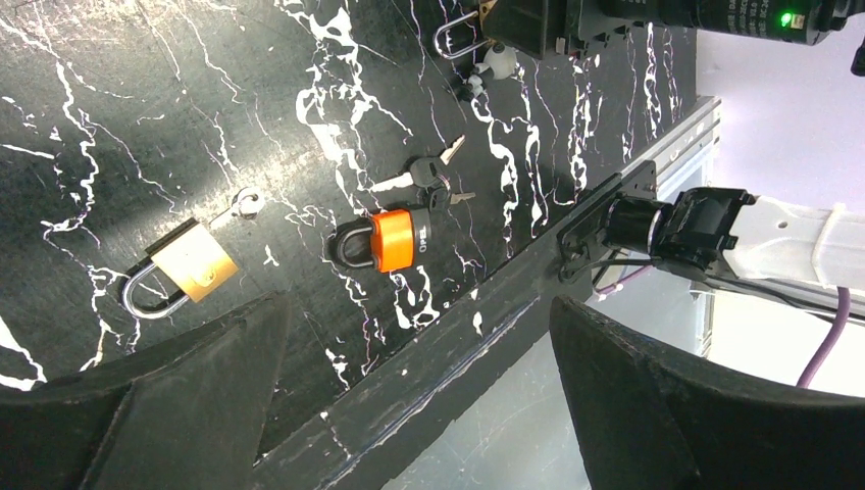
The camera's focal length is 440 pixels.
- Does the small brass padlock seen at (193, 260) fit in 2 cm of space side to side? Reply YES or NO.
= NO
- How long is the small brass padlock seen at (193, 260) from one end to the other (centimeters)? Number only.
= 5.9
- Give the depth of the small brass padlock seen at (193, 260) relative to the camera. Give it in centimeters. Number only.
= 24.4
